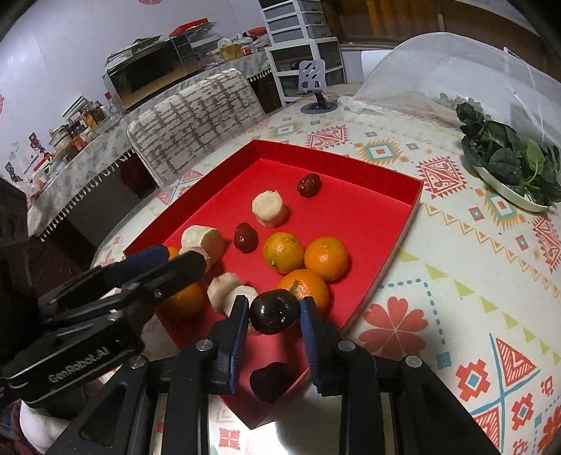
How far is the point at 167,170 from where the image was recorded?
533mm

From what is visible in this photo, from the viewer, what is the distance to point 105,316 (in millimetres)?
65

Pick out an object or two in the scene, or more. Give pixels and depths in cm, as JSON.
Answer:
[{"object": "dark round fruit", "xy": [275, 315], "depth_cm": 11.2}]

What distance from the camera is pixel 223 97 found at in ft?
1.880

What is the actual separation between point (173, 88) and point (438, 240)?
1.274m

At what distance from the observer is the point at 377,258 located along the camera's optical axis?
0.176m

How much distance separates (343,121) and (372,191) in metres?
0.209

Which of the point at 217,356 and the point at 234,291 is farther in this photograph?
the point at 234,291

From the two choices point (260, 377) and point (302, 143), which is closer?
point (260, 377)

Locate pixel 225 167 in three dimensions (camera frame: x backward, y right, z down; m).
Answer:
(-0.289, -0.073, -0.081)

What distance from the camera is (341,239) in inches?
7.82

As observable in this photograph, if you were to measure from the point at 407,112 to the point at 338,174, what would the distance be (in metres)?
0.258

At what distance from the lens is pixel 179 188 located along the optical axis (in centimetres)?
34.7

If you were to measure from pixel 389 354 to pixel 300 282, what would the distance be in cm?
8.3

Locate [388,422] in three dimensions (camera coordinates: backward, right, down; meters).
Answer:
(-0.092, 0.073, 0.124)

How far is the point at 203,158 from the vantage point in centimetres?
39.4

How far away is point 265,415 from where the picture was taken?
91mm

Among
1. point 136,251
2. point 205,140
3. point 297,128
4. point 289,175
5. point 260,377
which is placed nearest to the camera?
point 260,377
